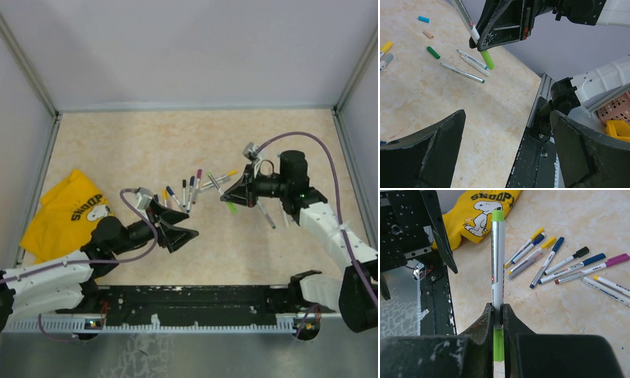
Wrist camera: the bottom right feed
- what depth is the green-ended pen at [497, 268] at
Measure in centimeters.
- 12.0 centimeters.
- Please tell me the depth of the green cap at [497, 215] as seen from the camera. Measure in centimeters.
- 10.8 centimeters.
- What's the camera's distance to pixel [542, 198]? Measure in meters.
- 0.453 meters.
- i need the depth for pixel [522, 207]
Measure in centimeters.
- 47.3 centimeters.
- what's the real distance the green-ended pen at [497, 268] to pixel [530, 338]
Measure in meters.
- 0.091 meters.
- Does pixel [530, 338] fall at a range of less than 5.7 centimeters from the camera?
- Yes.
